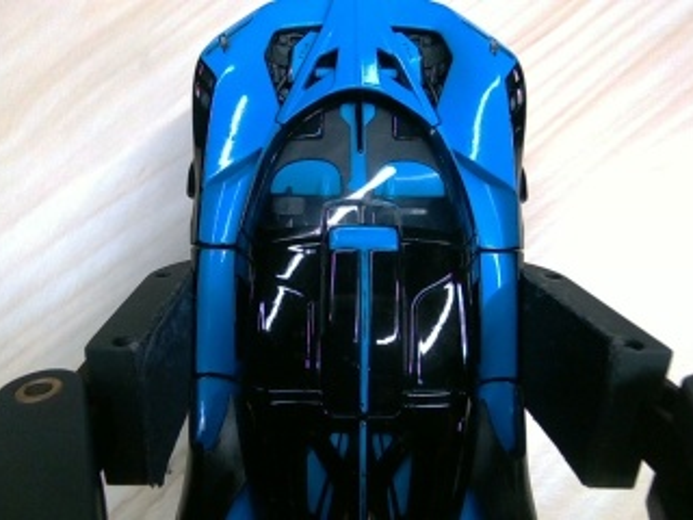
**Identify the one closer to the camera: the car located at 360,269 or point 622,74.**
The car located at 360,269.

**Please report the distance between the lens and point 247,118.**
It's 8.4 cm away.

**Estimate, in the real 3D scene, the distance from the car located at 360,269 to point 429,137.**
2.8 cm

